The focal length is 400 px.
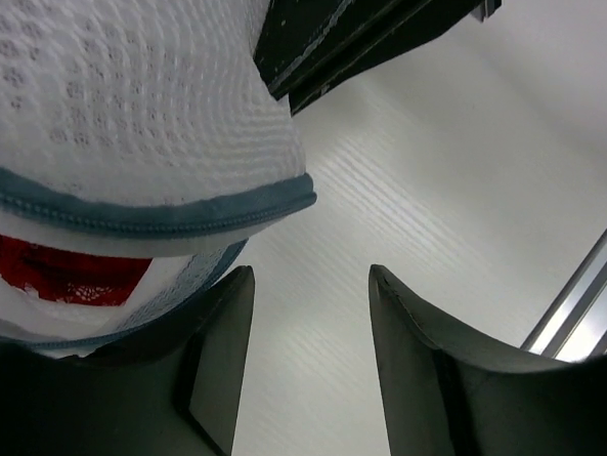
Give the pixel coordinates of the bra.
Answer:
(68, 272)

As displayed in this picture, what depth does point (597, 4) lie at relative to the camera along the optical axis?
0.921 feet

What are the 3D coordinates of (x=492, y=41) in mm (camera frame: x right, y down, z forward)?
(130, -128, 269)

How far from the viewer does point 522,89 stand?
0.27 metres

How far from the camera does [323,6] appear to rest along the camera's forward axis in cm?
12.7

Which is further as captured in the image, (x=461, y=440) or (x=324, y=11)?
(x=324, y=11)

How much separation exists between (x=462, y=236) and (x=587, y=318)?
0.357 ft

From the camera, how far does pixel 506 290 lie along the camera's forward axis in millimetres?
267

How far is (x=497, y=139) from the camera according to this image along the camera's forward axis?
26.8 cm

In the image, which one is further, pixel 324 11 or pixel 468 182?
pixel 468 182

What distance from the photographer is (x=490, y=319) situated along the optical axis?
265 mm

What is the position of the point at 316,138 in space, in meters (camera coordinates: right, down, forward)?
(0.008, -0.056, 0.251)

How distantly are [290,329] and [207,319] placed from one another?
0.16m

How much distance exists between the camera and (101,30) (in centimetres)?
7.4

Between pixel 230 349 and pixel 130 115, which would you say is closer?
pixel 130 115

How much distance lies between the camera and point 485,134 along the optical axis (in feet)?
0.88

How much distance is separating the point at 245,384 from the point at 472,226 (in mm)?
178

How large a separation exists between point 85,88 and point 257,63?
2.94 inches
